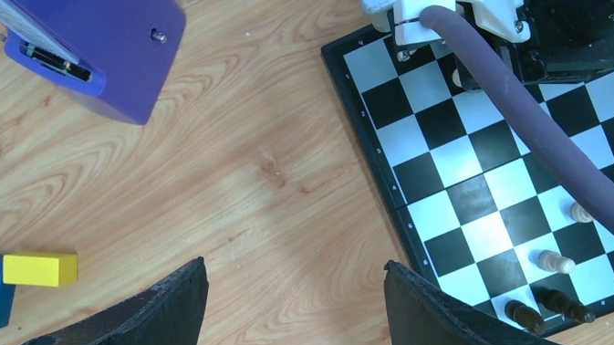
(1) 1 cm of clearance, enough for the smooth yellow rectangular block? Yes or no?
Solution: No.
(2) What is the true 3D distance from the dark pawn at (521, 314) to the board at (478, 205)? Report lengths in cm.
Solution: 8.8 cm.
